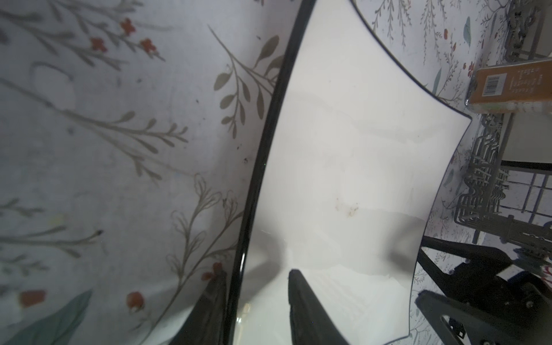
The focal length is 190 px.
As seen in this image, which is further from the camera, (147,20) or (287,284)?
(287,284)

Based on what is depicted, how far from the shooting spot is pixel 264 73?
8.9 cm

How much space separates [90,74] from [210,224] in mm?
66

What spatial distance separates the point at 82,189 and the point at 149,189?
1.9cm

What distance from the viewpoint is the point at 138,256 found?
0.08 meters

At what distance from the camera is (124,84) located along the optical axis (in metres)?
0.07

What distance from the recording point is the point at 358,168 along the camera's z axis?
11.7cm

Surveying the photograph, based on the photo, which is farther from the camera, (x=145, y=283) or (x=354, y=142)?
(x=354, y=142)

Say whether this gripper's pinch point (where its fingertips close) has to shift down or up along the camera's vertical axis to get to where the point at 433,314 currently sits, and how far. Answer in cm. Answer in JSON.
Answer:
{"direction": "down", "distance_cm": 5.0}

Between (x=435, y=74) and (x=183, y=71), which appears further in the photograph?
(x=435, y=74)

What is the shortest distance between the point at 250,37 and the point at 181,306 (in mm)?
117

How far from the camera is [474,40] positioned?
0.21m

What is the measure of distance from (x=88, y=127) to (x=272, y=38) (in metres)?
0.08

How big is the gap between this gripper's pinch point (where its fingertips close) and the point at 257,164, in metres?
0.05

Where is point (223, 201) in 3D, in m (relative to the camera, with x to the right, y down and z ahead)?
(-0.017, 0.013, 0.091)

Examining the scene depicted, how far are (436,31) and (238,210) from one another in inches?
8.76

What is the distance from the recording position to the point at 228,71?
81 mm

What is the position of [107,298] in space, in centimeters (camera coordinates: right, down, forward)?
(-5.8, 4.6, 7.3)

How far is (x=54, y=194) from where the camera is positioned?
0.198ft

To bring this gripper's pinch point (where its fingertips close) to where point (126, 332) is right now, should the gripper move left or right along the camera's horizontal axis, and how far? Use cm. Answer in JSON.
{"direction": "left", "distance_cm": 5.4}

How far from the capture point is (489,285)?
0.18 metres

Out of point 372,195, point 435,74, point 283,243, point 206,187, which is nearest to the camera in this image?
point 206,187

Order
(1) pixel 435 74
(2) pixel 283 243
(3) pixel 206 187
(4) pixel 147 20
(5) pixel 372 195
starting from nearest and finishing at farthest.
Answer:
(4) pixel 147 20, (3) pixel 206 187, (2) pixel 283 243, (5) pixel 372 195, (1) pixel 435 74

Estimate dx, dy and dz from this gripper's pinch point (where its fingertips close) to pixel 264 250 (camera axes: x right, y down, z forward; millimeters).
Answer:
(4, -11, 9)

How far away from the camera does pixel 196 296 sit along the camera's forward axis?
0.305ft

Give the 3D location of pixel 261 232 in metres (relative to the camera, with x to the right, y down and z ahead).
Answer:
(0.001, 0.030, 0.099)

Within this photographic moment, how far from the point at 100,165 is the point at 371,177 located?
0.463 ft
